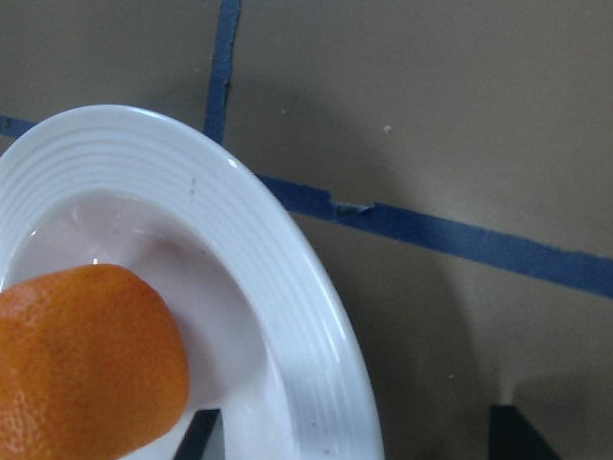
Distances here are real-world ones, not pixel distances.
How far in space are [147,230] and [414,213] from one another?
0.320 ft

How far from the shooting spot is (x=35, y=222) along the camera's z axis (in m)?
0.21

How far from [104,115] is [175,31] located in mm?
50

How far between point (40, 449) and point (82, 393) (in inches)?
0.74

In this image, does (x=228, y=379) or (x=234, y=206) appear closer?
(x=234, y=206)

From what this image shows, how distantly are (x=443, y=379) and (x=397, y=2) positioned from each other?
11.4 centimetres

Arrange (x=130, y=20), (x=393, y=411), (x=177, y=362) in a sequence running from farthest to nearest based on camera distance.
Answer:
(x=130, y=20) > (x=177, y=362) > (x=393, y=411)

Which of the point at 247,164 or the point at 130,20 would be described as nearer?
the point at 247,164

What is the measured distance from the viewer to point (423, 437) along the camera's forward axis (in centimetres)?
15.9

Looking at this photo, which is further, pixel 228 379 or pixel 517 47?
pixel 228 379

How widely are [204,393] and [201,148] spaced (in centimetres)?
10.2

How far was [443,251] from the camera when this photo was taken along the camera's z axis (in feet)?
0.50

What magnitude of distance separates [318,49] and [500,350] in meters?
0.11

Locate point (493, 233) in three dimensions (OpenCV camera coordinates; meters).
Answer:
(0.053, 0.001, 0.145)

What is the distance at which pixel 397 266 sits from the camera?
16.0 centimetres

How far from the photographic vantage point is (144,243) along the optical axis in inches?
7.82

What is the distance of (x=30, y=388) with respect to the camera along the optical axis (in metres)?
0.15

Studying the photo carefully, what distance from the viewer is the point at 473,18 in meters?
0.14

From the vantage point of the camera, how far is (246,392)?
0.19 m

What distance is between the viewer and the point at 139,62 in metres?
0.21

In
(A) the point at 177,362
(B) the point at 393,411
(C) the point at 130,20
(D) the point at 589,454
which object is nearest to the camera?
(D) the point at 589,454

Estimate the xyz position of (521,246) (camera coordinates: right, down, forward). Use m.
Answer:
(0.059, 0.005, 0.141)

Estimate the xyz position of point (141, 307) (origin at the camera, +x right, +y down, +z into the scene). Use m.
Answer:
(-0.057, 0.027, 0.181)
